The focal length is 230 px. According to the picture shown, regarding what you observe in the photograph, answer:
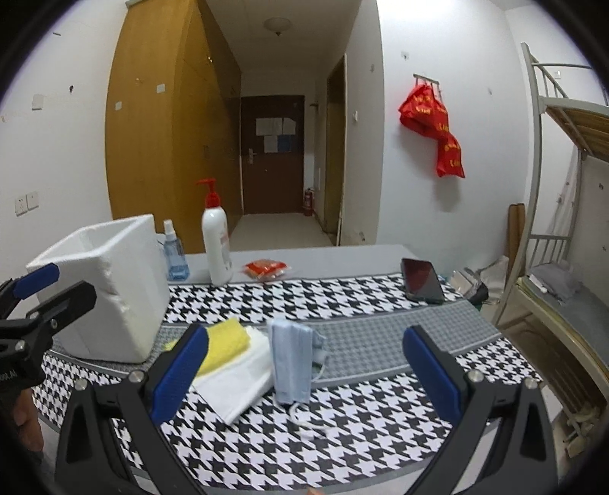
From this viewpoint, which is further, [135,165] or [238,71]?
[238,71]

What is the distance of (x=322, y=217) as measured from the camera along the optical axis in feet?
10.194

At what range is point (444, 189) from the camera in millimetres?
1317

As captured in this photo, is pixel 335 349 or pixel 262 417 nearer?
pixel 262 417

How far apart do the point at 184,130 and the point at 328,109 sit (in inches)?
70.10

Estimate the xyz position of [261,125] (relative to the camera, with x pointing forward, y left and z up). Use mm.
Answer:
(3298, 712, 2168)

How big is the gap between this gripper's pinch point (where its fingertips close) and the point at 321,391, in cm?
14.8

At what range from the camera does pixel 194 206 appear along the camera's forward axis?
1.630 m

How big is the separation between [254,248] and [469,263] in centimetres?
215.8

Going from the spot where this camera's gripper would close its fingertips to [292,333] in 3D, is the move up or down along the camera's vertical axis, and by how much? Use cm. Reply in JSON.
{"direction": "down", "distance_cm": 3.4}

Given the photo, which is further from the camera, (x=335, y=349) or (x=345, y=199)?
(x=345, y=199)

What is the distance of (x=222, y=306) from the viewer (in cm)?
37.0

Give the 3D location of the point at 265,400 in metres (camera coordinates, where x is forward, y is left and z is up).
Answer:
(0.215, 0.043, -0.152)

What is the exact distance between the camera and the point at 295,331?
0.693 feet

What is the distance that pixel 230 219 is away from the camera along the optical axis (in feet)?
9.600

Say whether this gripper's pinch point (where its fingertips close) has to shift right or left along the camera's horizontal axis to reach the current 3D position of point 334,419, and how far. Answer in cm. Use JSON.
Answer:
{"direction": "right", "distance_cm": 2.8}

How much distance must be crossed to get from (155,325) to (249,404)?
190 millimetres

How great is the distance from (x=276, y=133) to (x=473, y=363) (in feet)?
12.767

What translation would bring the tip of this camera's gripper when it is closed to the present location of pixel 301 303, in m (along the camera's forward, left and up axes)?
(0.255, 0.007, -0.037)

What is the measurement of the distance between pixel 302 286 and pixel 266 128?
12.054 ft

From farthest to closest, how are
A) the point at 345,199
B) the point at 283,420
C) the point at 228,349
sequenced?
the point at 345,199 > the point at 228,349 > the point at 283,420

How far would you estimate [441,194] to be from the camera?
4.362ft

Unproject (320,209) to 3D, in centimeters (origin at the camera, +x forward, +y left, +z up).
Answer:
(322.4, -21.2, 69.4)

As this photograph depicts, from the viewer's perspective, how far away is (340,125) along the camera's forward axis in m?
2.413

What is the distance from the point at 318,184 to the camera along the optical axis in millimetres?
3314

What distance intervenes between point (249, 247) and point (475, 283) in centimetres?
223.2

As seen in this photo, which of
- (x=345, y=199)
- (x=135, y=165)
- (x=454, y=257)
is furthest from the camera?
(x=345, y=199)
